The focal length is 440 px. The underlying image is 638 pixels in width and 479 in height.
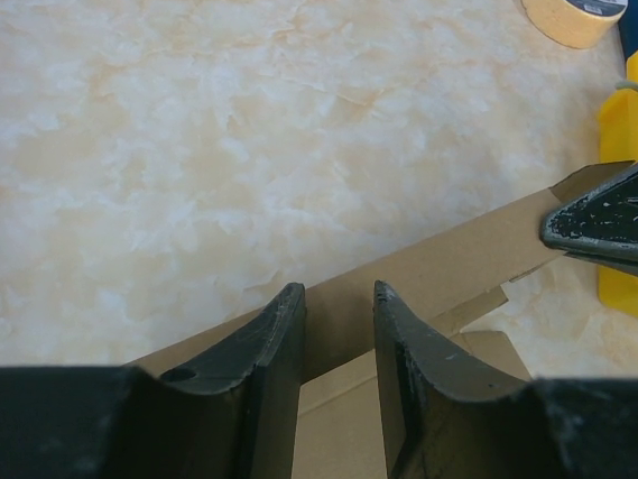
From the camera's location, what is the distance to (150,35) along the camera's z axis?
0.353 metres

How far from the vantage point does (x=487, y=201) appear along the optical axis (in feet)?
1.154

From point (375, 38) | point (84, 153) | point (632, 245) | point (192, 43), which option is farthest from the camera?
point (375, 38)

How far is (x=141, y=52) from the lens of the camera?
345 mm

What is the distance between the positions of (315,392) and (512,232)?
0.507ft

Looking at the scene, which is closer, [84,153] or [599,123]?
[84,153]

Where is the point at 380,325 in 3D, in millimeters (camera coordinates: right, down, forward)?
(16, 22, 114)

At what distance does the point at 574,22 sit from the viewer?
1.422 ft

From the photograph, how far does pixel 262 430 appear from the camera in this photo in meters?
0.069

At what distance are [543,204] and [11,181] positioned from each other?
312mm

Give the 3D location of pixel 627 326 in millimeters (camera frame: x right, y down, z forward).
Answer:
(240, 68, 329)

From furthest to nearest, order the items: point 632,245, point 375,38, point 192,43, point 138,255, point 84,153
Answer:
point 375,38 > point 192,43 > point 84,153 > point 138,255 > point 632,245

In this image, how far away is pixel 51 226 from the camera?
278 mm

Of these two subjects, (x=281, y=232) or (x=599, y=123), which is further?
(x=599, y=123)

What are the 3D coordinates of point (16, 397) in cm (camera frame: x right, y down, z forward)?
(-2.3, 1.2, 3.4)

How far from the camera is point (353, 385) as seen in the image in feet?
0.897

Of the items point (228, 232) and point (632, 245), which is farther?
point (228, 232)

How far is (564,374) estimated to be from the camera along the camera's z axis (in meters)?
0.303

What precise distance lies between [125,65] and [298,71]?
5.32 inches

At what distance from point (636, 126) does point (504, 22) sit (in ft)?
0.620

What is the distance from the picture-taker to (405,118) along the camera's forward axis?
1.215ft

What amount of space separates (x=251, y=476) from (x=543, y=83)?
468 mm

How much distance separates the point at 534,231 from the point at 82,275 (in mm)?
252
